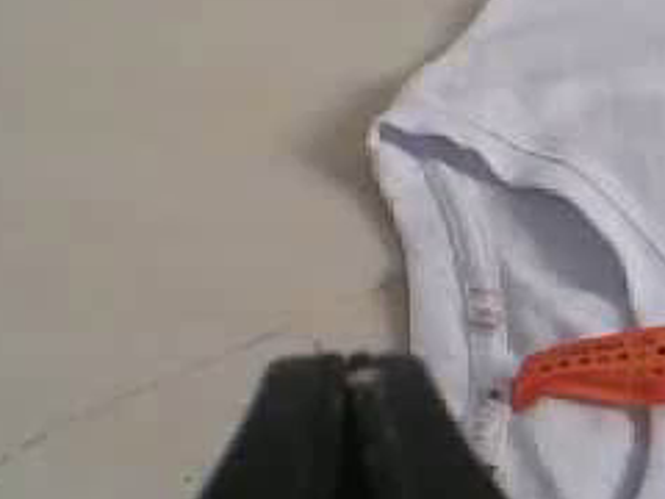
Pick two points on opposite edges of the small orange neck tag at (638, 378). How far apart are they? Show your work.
Actual size ~ 2.0 cm
Edge pixels: (634, 328), (641, 408)
Size in the image = sqrt((641 - 634)**2 + (408 - 328)**2) = 80 px
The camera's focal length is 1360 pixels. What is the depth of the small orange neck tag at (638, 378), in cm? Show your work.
Distance = focal length * actual size / size in the image = 1360 * 2.0 / 80 = 34.0 cm
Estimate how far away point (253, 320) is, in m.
0.368
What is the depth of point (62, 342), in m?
0.359
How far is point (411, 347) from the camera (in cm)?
36.2
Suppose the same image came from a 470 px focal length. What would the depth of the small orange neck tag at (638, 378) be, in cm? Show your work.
Distance = focal length * actual size / size in the image = 470 * 2.0 / 80 = 11.8 cm
